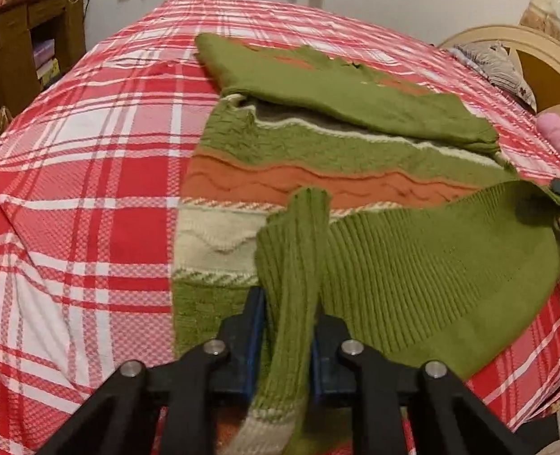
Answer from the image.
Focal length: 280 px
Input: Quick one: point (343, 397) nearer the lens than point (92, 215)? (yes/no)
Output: yes
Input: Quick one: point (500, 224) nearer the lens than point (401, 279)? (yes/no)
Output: no
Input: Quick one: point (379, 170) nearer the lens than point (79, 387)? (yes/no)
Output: no
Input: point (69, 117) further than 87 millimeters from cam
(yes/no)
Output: yes
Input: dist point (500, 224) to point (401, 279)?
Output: 127 millimeters
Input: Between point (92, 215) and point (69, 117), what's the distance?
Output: 127 millimeters
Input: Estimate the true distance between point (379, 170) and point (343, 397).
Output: 166 millimeters
